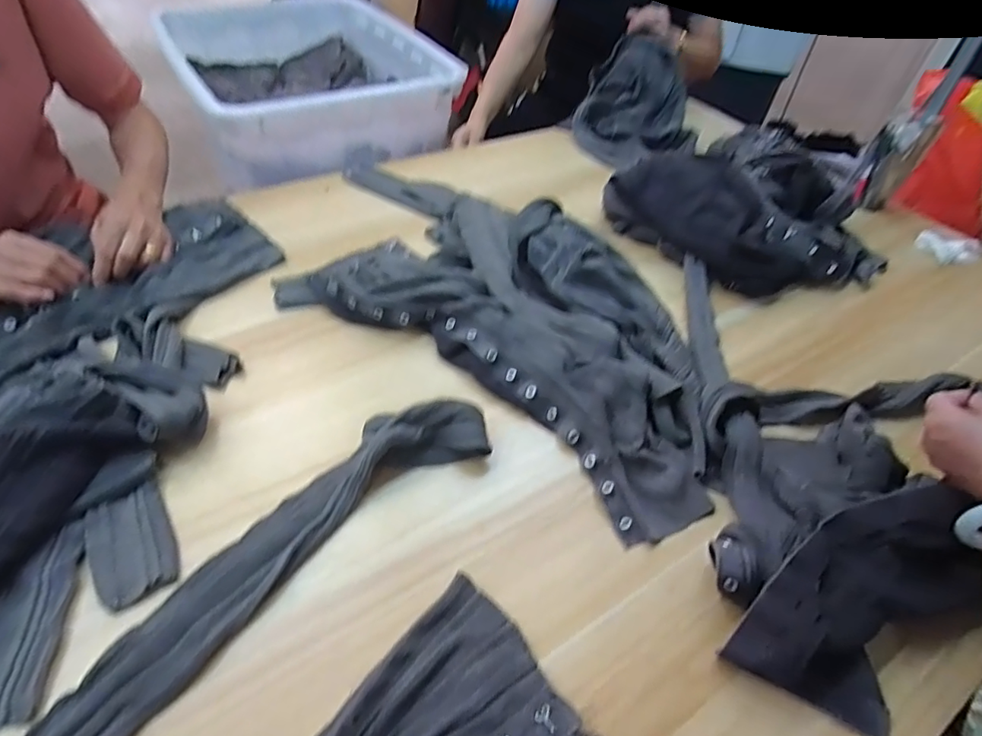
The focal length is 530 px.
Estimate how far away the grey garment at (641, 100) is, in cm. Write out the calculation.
Edge pixels: (631, 33), (631, 165)
Actual size ≈ 26.1 cm
Apparent size = 165 - 33 = 132 px
Depth = focal length · actual size / apparent size = 530 · 26.1 / 132 = 104.8 cm
